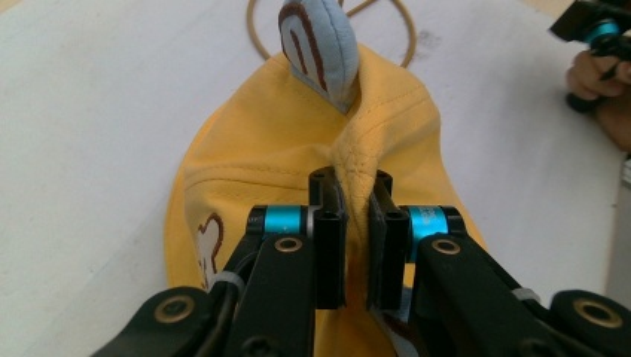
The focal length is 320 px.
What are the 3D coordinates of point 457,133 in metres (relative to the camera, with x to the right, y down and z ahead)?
(0.122, -0.039, 0.277)

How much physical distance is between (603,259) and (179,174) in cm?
32.6

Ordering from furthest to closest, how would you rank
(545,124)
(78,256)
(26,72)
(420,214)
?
(545,124) → (26,72) → (78,256) → (420,214)

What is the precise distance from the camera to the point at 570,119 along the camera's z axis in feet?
1.00

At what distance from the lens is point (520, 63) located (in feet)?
1.06

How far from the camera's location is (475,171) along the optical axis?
0.865 feet

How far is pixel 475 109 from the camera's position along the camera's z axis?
0.952 ft

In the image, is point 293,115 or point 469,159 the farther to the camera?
point 469,159

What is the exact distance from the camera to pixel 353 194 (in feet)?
0.31

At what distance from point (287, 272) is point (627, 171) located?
0.37 metres

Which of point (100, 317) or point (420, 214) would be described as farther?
point (100, 317)

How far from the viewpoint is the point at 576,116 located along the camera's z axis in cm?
30.6

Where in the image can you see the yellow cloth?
(354, 158)

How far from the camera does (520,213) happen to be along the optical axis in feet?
0.84

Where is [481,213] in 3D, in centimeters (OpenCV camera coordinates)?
(12.8, 2.7, 24.9)

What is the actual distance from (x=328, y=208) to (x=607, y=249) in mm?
289

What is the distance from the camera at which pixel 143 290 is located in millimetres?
195

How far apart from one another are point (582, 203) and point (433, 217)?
0.27m
